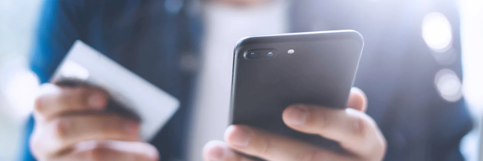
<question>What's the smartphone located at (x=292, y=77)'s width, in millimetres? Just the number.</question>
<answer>72</answer>
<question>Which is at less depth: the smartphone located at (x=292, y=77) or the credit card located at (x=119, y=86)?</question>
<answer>smartphone</answer>
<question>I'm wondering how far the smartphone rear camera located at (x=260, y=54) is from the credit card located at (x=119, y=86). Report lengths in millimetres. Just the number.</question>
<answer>120</answer>
